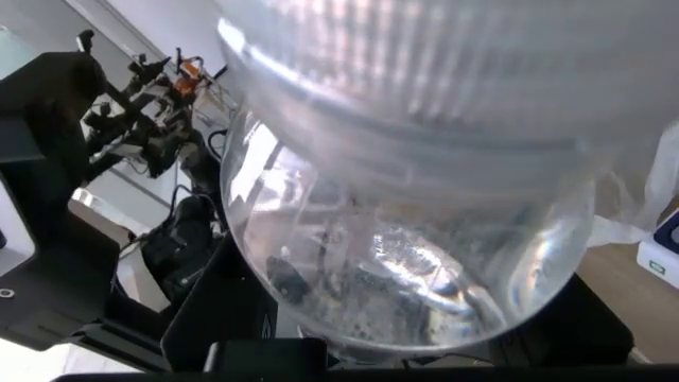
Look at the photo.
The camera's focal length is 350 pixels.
- How far away from the viewer does point [651, 196] sit, in millimetres? No need to be exact. Digits only.
= 445
- How much farther from the camera is point [197, 246] than point [658, 174], in millimetres? No need to be exact. Digits only.
= 122
- Please give distance of point [622, 229] from point [194, 84]. Give it in millimetres. No need to be exact. Digits only.
= 2136
- Does the camera see point [622, 229] at a greater distance than point [194, 84]? Answer yes or no.
= no
- More than 200 mm between the camera and point [187, 207]? Answer yes or no.
= yes
- What depth would a depth sensor at the camera report for point [620, 223], in millimetres? No need to be exact. Digits only.
= 499
- Please give distance of point [658, 174] from point [187, 207]. Give it in millimetres. No need to be exact. Digits only.
= 669
